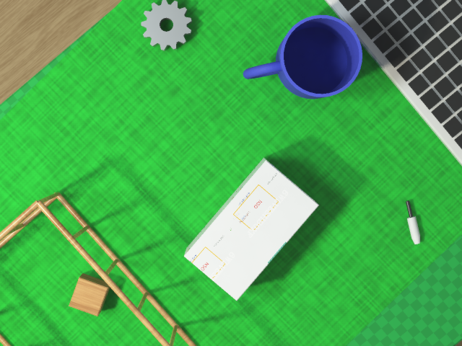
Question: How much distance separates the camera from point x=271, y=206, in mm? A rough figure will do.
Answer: The photo places point x=271, y=206 at a depth of 1122 mm.

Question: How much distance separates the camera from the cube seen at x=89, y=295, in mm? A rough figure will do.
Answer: The photo places the cube seen at x=89, y=295 at a depth of 1167 mm.

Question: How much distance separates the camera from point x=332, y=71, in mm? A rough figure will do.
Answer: The photo places point x=332, y=71 at a depth of 1185 mm.

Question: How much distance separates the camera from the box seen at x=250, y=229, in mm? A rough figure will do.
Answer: The photo places the box seen at x=250, y=229 at a depth of 1123 mm.

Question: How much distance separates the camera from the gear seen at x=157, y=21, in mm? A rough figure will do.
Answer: The photo places the gear seen at x=157, y=21 at a depth of 1166 mm.

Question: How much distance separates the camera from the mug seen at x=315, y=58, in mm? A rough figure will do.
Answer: The photo places the mug seen at x=315, y=58 at a depth of 1184 mm.

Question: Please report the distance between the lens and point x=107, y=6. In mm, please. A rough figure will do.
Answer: Relative to the camera, point x=107, y=6 sits at a depth of 1909 mm.

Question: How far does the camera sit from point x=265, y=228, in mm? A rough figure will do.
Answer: The distance between the camera and point x=265, y=228 comes out to 1123 mm.

